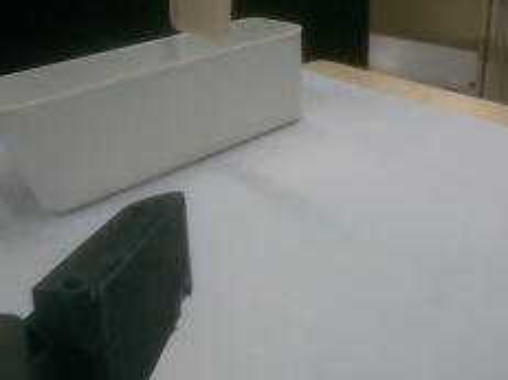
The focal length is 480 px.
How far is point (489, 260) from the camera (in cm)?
30.0
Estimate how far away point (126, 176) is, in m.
0.397
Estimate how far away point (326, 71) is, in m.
0.718
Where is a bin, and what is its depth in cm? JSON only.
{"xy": [144, 106], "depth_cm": 38.3}
